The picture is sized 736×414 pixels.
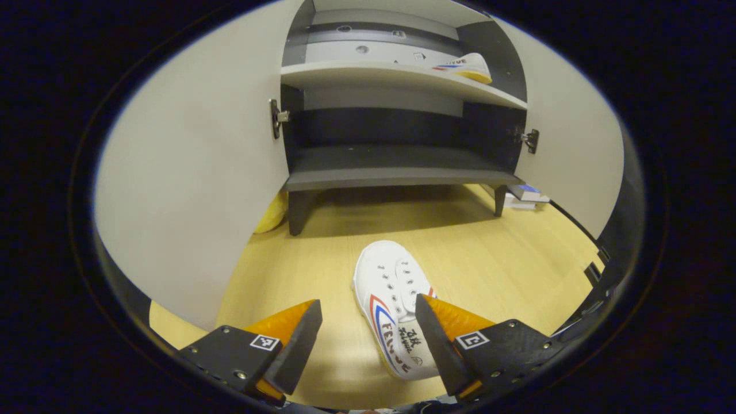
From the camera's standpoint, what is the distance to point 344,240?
1.071ft

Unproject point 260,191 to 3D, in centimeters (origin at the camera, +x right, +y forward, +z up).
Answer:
(-12.2, 18.1, 2.3)

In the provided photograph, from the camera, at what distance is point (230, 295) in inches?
7.93

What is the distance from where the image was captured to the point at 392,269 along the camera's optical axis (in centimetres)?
22.4

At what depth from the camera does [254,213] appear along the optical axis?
0.169 m

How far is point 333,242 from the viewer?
1.056ft

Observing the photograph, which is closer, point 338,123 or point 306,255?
point 306,255

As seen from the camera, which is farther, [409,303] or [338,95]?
[338,95]

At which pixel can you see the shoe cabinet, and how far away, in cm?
(397, 172), 28.6 cm

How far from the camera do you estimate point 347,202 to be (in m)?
0.439

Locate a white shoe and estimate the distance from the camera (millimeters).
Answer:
[394,307], 173 millimeters

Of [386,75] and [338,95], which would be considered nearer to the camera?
[386,75]

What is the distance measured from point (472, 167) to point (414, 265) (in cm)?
26.8

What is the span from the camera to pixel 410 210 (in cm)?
41.1

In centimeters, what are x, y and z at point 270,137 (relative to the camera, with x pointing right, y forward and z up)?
(-12.6, 19.5, 10.5)

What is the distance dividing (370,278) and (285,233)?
21.4 cm

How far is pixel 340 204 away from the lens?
0.431 meters

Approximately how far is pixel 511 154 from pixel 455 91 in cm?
21.5

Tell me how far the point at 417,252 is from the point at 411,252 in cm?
1.0

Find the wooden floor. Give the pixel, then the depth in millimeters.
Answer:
(494,252), 285 millimeters
